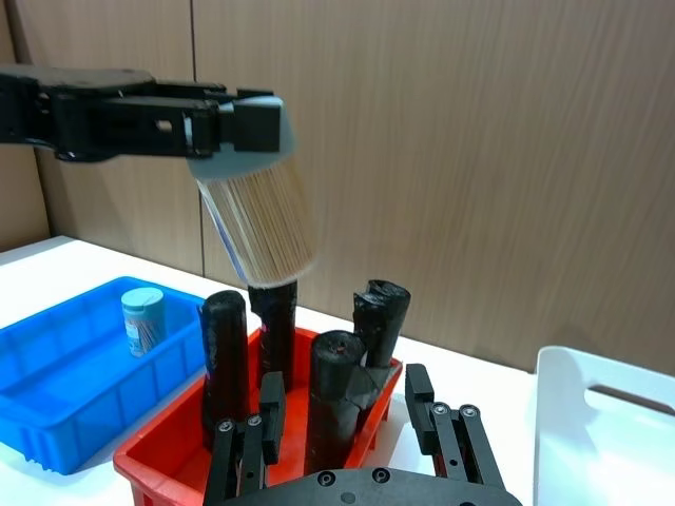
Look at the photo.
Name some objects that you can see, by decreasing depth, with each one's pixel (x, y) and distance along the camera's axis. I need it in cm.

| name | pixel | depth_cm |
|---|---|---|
| blue plastic bin | [71, 383] | 47.8 |
| black cylinder | [275, 307] | 44.3 |
| white plastic bin | [594, 449] | 43.5 |
| black cylinder | [379, 313] | 40.6 |
| red plastic bin | [167, 462] | 36.8 |
| black cylinder | [223, 314] | 35.5 |
| black cylinder | [332, 417] | 32.2 |

